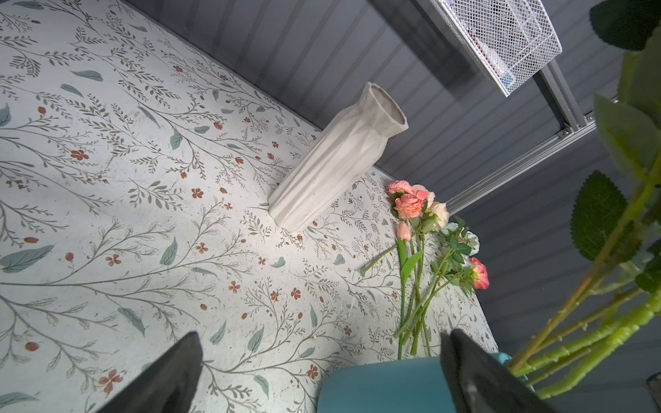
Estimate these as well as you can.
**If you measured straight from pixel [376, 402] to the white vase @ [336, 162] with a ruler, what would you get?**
24.8 centimeters

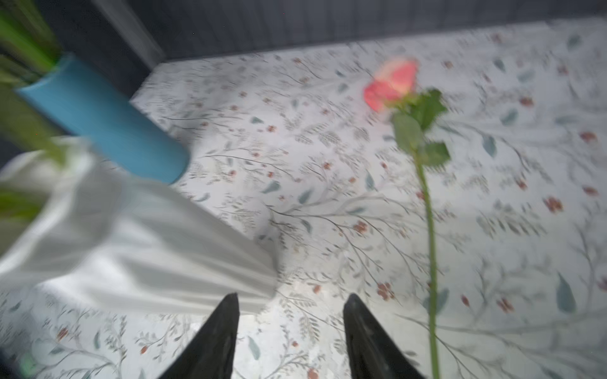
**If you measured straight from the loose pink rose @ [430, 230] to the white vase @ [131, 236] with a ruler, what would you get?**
29.4 centimeters

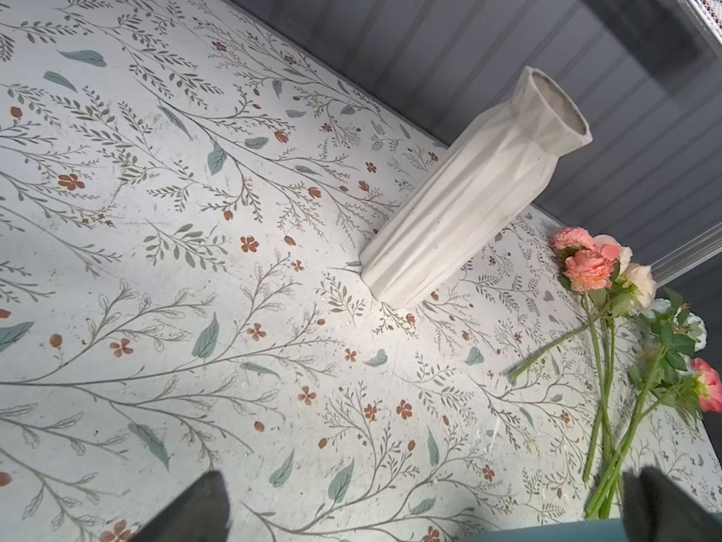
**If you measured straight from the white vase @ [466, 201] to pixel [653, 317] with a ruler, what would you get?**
63.5 centimeters

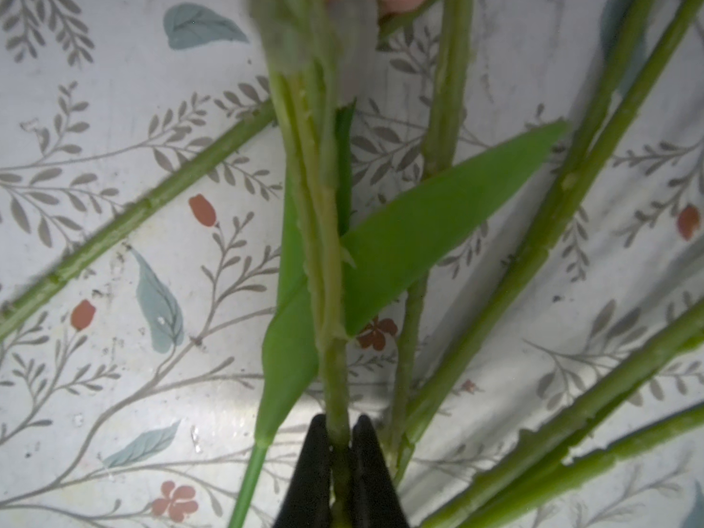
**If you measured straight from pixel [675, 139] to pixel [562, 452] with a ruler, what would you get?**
9.8 centimeters

